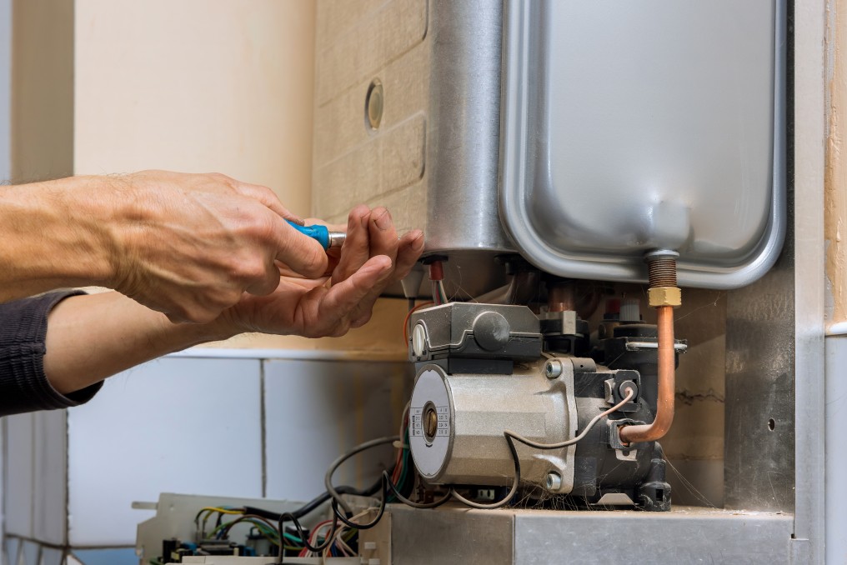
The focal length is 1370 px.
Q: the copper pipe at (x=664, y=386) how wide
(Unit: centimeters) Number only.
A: 1.2
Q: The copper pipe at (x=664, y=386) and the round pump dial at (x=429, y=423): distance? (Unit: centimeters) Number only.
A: 18.6
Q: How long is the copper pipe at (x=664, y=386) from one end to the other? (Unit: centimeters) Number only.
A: 10.5
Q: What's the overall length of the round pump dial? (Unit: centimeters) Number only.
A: 8.6
